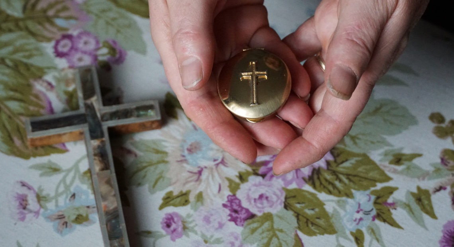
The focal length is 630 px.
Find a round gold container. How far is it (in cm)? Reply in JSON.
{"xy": [255, 84], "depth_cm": 34.7}
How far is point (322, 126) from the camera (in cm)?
34.0
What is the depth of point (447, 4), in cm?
45.0
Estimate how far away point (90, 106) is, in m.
0.363
